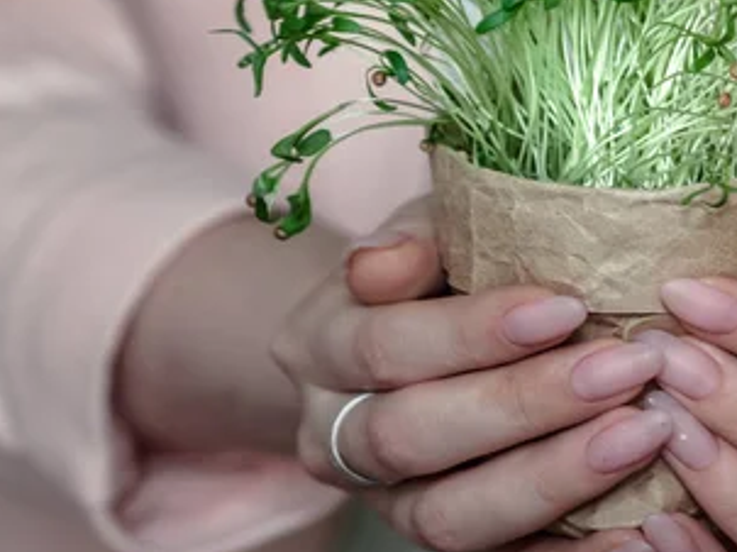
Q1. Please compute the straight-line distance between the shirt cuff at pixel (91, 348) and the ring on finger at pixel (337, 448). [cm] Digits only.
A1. 7.6

